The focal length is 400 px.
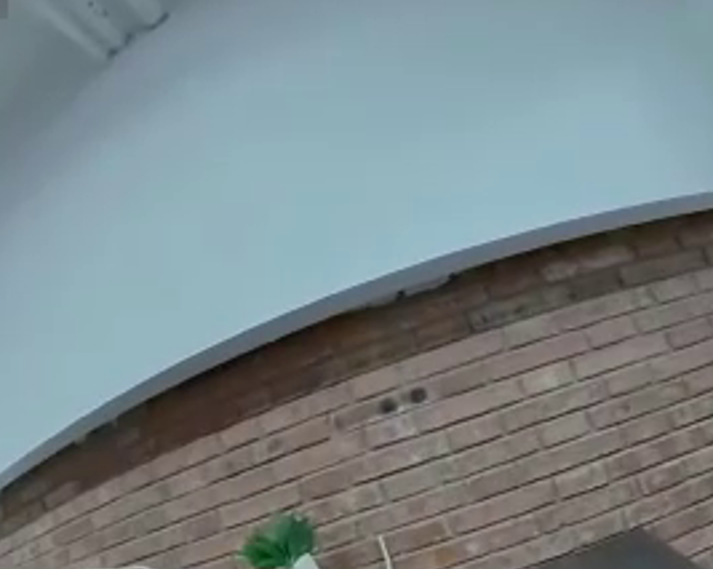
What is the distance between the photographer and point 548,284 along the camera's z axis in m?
0.862

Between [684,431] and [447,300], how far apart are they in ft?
2.061

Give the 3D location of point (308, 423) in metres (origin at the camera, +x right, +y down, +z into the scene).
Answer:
(-0.122, 0.308, 0.939)

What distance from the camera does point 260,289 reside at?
3.056ft

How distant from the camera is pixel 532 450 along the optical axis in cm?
74.0

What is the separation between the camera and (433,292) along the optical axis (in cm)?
94.5

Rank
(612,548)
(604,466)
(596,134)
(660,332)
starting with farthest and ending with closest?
(596,134) > (660,332) > (604,466) > (612,548)

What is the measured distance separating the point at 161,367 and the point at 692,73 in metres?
1.470

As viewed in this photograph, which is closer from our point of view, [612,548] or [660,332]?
[612,548]

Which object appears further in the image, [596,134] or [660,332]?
[596,134]

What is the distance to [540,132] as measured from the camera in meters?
0.860

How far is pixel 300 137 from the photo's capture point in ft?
3.447

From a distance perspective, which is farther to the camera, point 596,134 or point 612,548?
point 596,134

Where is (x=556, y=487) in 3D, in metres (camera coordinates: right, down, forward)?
(0.398, 0.414, 0.692)

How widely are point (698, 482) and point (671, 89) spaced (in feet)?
3.217

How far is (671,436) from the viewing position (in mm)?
637

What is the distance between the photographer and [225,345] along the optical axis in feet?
3.105

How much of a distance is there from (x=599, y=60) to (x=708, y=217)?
1.610 feet

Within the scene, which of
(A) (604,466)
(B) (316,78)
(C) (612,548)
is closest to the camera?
(C) (612,548)

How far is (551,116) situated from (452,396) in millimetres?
674

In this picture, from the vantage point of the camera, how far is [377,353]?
937 millimetres

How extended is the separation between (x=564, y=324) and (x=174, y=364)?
0.878 meters

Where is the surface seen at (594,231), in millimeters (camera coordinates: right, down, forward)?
(499, -147, 811)
